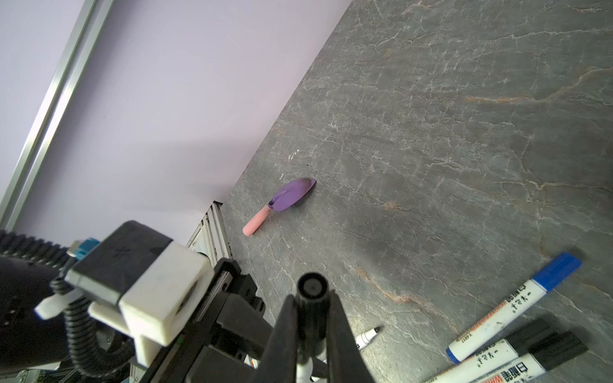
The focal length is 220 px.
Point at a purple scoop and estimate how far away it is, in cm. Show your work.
Location: (294, 189)
Endpoints: (272, 208), (309, 178)
Size in the image = √((309 − 272)² + (208 − 178)²) = 48 px
Physical size ≈ 9.4 cm
Distance = focal length × physical size ÷ size in the image = 220 × 9.4 ÷ 48 = 43.1 cm
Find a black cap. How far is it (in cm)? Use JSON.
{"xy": [537, 331], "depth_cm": 18.1}
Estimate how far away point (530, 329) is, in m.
0.18
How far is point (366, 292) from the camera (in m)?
0.30
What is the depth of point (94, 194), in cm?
52.9
